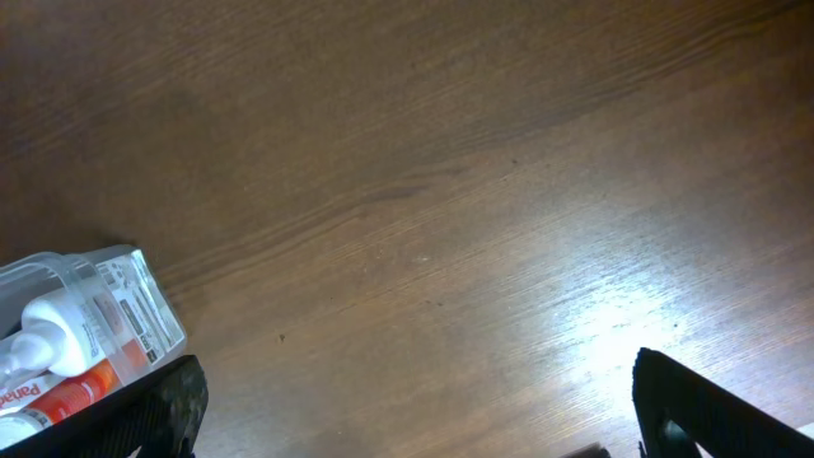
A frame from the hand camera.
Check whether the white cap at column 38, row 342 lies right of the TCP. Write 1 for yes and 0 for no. 0
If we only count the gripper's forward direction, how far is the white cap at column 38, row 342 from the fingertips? 14.2 cm.
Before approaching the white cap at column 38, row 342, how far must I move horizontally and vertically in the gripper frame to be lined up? Left by 24.4 cm, down by 11.2 cm.
